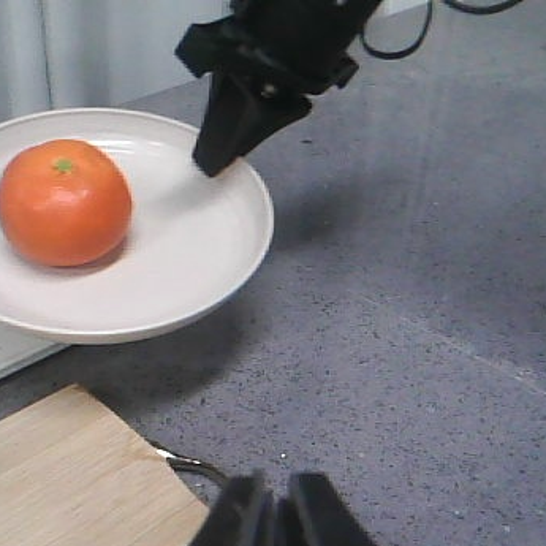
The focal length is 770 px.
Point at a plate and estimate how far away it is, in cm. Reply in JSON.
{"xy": [198, 238], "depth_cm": 47.2}
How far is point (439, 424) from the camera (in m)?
0.451
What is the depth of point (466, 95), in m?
0.853
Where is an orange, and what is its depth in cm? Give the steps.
Pixel: (64, 201)
Edge pixels: (64, 140), (64, 265)
Size in pixels = 265 − 140 = 125 px
Physical size ≈ 6.8 cm
Distance from the camera = focal length × physical size / size in pixels = 770 × 6.8 / 125 = 41.9 cm
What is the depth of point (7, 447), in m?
0.403
